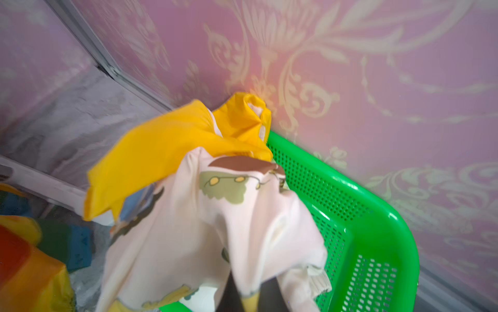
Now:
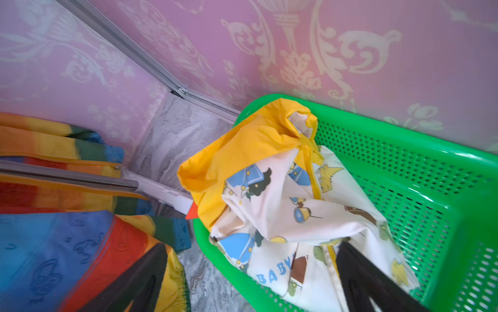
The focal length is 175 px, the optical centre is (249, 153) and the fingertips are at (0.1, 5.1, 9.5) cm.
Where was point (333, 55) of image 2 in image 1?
[293, 95]
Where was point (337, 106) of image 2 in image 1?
[282, 135]
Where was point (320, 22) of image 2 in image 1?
[293, 67]
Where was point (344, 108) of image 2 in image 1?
[287, 138]
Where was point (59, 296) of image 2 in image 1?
out of view
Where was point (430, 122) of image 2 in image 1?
[340, 161]
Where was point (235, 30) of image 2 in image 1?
[214, 40]
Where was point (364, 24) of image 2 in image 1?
[322, 81]
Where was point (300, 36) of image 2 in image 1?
[273, 70]
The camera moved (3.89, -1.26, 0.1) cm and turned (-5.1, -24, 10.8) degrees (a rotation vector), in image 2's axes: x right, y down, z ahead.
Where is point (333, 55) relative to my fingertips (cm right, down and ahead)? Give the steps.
Same point in image 1: (293, 95)
Lens distortion: small
Without the rotation = (293, 95) rotated by (5.1, 24, -10.8) degrees = (372, 45)
Disparity in x = 372 − 333 = 39 px
Pixels from centre = 372 − 249 = 123 px
Depth = (focal length × move right − pixels from centre × move ahead) ÷ disparity = (175 × 3.89 − 123 × 0.1) ÷ 39 = (680.75 − 12.3) ÷ 39 = 668.45 ÷ 39 = 17.1 cm
Right of the camera ≈ 8.3 cm
Down from the camera ≈ -8.9 cm
From the fingertips = (right, down, depth) − fingertips = (8.3, -8.9, 17.1) − (0.1, 5.1, 9.5) = (8.2, -14.0, 7.6) cm
Is that point where the fingertips would close? no
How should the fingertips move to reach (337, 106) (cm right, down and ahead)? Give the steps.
Same point in image 1: (282, 135)
Lens distortion: small
Without the rotation = (282, 135) rotated by (5.1, 24, -10.8) degrees = (364, 99)
Disparity in x = 364 − 337 = 27 px
Pixels from centre = 364 − 249 = 115 px
Depth = (focal length × move right − pixels from centre × move ahead) ÷ disparity = (175 × 3.89 − 115 × 0.1) ÷ 27 = (680.75 − 11.5) ÷ 27 = 669.25 ÷ 27 = 24.8 cm
Right of the camera ≈ 12.5 cm
Down from the camera ≈ -6.2 cm
From the fingertips = (right, down, depth) − fingertips = (12.5, -6.2, 24.8) − (0.1, 5.1, 9.5) = (12.4, -11.3, 15.3) cm
Is that point where the fingertips would close? no
